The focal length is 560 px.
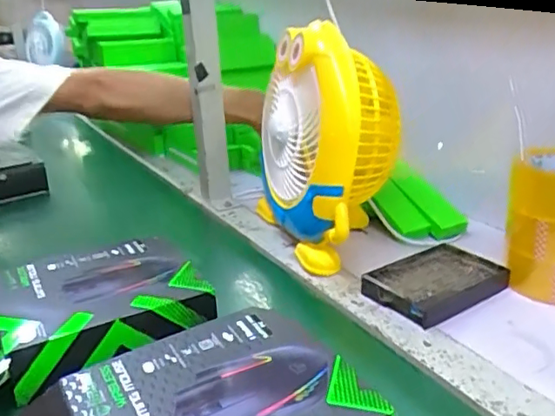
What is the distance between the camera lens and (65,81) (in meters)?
0.77

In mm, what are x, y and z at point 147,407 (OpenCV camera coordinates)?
(-86, 132, 373)

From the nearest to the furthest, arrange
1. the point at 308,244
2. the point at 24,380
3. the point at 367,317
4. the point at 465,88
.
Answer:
1. the point at 24,380
2. the point at 367,317
3. the point at 308,244
4. the point at 465,88

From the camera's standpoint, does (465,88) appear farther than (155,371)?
Yes

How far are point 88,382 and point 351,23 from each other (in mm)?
606

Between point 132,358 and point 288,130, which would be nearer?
point 132,358

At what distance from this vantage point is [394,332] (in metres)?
0.53

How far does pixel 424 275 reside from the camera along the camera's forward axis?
61.4 cm

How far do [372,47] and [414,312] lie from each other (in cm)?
48.9

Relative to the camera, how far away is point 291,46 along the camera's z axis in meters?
0.66

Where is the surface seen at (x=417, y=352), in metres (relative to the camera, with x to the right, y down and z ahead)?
(0.124, 0.129, 0.501)

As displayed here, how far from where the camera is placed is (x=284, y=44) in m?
0.67

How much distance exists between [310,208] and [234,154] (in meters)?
0.40

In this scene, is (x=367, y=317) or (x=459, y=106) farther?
(x=459, y=106)

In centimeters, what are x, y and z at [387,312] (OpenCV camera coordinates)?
(11.1, 10.5, 56.7)

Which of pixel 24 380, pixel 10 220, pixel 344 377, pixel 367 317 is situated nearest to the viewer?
pixel 344 377

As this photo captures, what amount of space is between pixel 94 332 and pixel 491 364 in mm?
340

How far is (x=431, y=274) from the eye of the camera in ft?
2.02

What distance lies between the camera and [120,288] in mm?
522

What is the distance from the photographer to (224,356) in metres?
0.42

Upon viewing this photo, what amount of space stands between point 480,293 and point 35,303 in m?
0.43

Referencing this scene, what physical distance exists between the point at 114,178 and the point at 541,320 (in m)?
0.66

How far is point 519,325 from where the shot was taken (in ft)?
1.76
